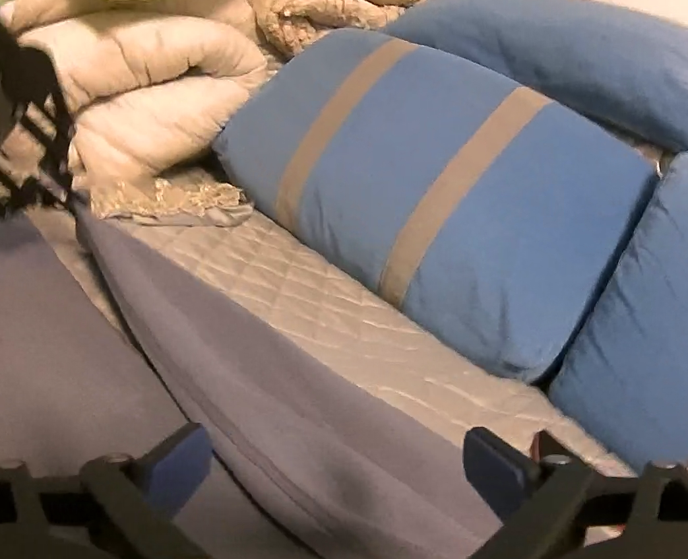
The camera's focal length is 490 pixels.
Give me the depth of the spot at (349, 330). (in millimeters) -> 475mm.
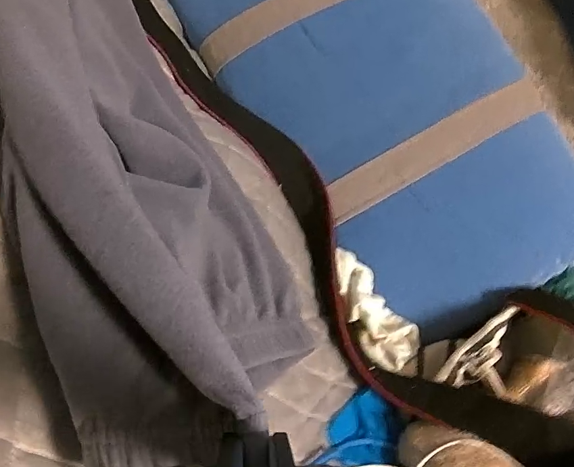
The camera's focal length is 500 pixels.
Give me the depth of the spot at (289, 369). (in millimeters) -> 382mm.
